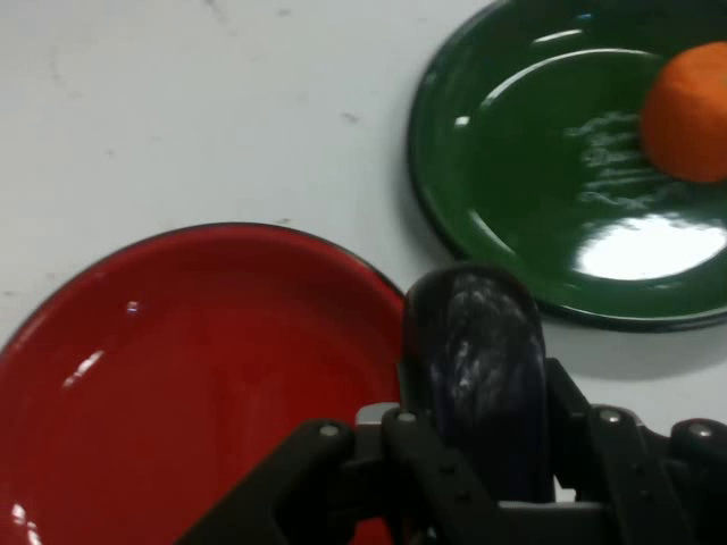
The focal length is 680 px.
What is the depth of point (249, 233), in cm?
35.1
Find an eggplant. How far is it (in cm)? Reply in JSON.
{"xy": [477, 358], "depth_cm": 15.5}
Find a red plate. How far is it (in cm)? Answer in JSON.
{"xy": [172, 375], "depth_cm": 35.4}
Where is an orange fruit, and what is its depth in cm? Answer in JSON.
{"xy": [688, 110], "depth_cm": 33.7}
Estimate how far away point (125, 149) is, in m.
0.43
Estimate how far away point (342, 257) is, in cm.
34.0
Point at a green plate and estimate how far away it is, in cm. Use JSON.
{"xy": [511, 172], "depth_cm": 38.1}
